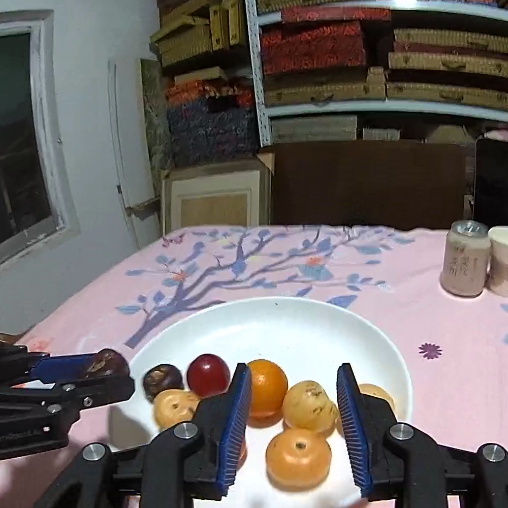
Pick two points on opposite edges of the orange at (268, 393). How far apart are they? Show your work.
Physical size ≈ 4.5 cm
Endpoints: (267, 360), (269, 417)
Size in pixels = √((269 - 267)² + (417 - 360)²) = 57 px
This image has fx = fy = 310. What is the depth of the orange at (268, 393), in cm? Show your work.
Distance from the camera = focal length × physical size / size in pixels = 310 × 4.5 / 57 = 24.5 cm
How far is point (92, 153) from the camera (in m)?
1.135
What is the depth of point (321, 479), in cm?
18.1
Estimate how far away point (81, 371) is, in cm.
17.4
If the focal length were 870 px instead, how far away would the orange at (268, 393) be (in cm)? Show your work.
Distance from the camera = focal length × physical size / size in pixels = 870 × 4.5 / 57 = 68.7 cm
